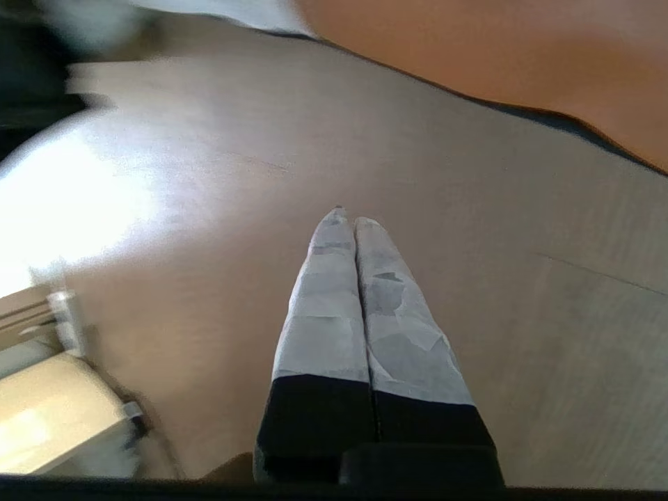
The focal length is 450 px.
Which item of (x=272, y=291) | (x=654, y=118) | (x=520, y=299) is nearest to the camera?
(x=654, y=118)

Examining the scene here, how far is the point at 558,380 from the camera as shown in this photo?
34.7 centimetres

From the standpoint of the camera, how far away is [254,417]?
74.2 centimetres

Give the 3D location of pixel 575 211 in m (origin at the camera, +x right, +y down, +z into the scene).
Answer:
(0.158, -0.025, 0.302)

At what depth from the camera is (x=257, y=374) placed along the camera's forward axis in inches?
26.05

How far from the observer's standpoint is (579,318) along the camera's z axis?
32.2 centimetres

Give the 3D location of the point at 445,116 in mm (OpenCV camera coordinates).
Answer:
(82, -99, 336)

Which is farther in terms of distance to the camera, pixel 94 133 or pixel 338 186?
pixel 94 133

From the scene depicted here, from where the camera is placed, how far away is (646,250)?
0.283 m

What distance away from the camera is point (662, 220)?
272 mm

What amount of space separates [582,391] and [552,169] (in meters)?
0.166

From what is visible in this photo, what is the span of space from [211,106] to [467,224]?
12.63 inches

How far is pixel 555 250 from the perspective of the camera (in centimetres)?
31.8

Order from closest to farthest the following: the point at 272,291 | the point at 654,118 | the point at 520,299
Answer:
1. the point at 654,118
2. the point at 520,299
3. the point at 272,291

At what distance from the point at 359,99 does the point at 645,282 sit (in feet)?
0.798

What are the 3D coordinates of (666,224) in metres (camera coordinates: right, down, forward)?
(0.195, -0.015, 0.272)

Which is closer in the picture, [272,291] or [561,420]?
[561,420]

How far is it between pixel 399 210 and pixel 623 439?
235 mm

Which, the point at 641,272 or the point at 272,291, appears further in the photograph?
the point at 272,291

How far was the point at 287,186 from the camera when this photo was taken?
47.0cm

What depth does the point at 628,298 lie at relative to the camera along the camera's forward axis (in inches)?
11.72

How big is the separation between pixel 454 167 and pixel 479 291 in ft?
0.332

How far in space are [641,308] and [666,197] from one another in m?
0.073
